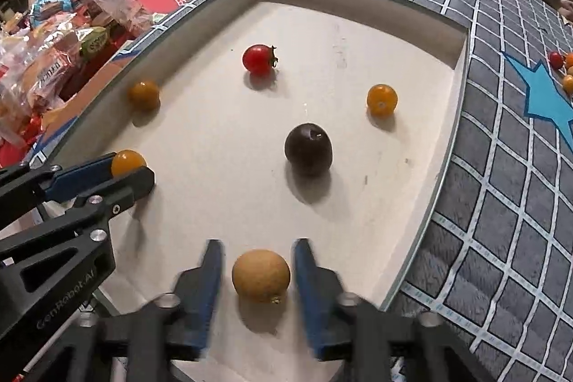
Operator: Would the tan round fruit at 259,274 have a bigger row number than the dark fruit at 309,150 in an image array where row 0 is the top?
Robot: Yes
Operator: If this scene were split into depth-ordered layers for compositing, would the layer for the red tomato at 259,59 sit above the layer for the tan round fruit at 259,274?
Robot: No
